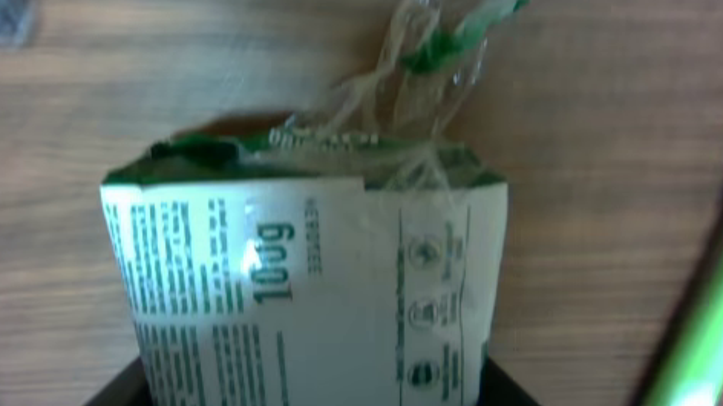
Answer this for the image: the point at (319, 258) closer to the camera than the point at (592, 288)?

Yes

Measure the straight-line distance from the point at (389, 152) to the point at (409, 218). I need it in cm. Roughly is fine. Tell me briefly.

Looks like 1 centimeter.

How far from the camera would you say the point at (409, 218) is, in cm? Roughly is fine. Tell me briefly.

Close to 6 centimeters.

